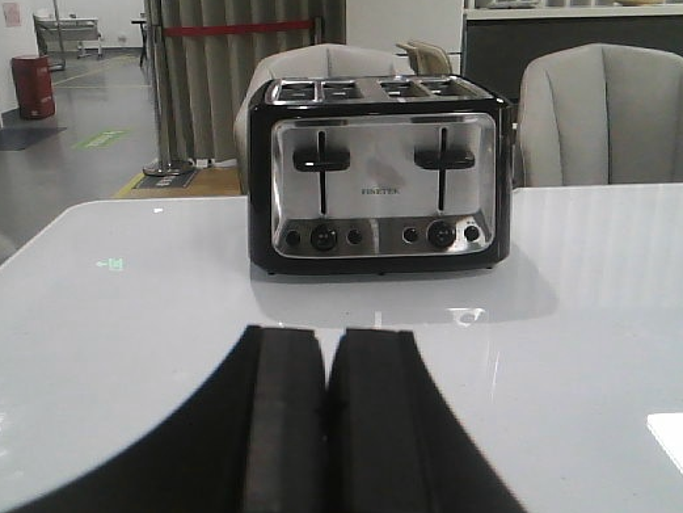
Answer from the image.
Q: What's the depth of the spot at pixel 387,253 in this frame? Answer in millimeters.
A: 628
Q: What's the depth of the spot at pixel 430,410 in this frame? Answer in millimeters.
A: 93
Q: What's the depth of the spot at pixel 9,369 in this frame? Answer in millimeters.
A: 502
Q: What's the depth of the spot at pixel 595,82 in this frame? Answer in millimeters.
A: 1401
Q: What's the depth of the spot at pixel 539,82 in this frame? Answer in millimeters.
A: 1348
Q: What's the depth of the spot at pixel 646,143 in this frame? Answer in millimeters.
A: 1391
